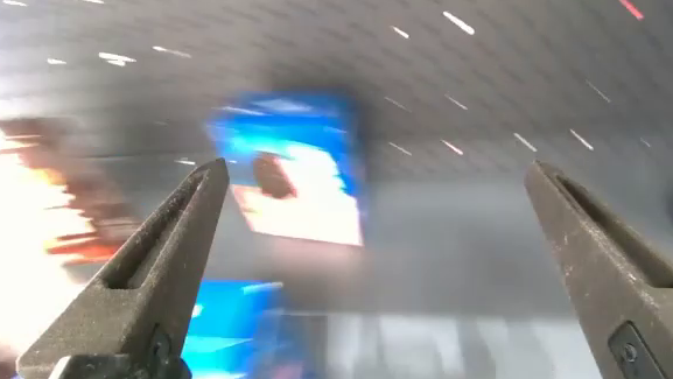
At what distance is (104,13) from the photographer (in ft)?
1.07

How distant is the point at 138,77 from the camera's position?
0.37 metres

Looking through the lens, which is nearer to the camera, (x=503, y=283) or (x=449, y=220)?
(x=503, y=283)

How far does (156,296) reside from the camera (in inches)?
2.91

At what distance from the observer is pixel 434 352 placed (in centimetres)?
28.6

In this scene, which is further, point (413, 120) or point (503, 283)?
point (413, 120)

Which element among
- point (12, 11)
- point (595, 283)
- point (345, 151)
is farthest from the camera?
point (12, 11)

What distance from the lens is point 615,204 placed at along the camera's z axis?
1.174 feet

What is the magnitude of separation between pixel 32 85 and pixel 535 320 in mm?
513

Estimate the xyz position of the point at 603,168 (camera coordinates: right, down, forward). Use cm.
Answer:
(27.8, -2.2, 38.6)

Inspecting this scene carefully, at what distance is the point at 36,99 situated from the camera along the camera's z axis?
401 millimetres

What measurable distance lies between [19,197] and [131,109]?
12.5cm

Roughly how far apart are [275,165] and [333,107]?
0.216ft

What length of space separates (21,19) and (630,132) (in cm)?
56.5

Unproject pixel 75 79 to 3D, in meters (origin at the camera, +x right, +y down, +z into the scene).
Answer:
(-0.253, -0.107, 0.377)

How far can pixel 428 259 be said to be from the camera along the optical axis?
0.34 meters

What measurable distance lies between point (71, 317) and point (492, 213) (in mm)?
366

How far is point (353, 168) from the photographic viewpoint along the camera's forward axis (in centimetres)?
32.9

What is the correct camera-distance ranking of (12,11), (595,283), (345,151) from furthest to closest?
1. (12,11)
2. (345,151)
3. (595,283)

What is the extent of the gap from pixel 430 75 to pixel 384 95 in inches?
1.77

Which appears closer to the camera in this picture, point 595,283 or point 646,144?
point 595,283

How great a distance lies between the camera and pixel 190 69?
0.35m

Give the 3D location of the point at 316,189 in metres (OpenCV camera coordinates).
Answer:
(-0.015, 0.000, 0.322)
